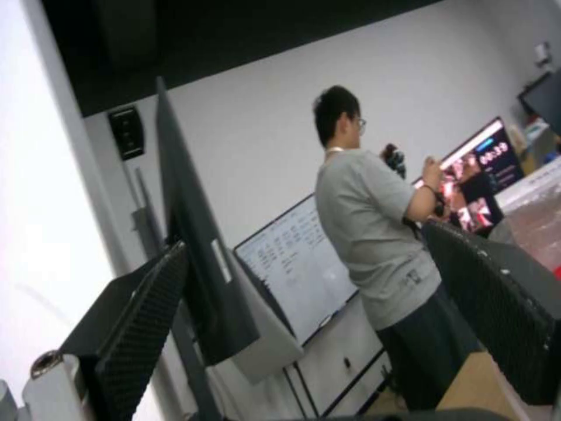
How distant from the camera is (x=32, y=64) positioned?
26.89 inches

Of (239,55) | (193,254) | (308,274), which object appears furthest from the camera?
(239,55)

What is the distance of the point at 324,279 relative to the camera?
280.0 cm

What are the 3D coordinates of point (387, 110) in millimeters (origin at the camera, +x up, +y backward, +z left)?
(981, -3682, -1365)

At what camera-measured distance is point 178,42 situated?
3234mm

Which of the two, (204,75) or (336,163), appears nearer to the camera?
(336,163)

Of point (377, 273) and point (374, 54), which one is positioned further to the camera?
point (374, 54)

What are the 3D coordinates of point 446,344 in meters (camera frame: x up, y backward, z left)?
(-0.387, -1.106, -0.641)

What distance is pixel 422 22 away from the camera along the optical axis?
4274 mm

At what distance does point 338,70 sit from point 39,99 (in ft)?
11.73

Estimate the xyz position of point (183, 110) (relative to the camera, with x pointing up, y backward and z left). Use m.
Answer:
(0.821, -3.071, 1.065)

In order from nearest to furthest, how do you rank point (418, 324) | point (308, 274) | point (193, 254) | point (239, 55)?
point (193, 254) → point (418, 324) → point (308, 274) → point (239, 55)

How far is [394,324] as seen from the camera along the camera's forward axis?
1163mm

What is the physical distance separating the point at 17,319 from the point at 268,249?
2195 millimetres

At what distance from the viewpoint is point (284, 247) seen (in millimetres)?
2754

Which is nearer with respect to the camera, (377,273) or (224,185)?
(377,273)

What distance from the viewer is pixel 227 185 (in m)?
3.02

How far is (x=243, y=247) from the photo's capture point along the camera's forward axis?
8.623 feet

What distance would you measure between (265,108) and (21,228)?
115.78 inches

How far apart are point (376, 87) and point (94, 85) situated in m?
3.29

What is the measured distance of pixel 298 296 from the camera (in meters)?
2.67

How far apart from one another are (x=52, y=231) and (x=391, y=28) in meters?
4.55

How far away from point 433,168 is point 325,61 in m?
2.81
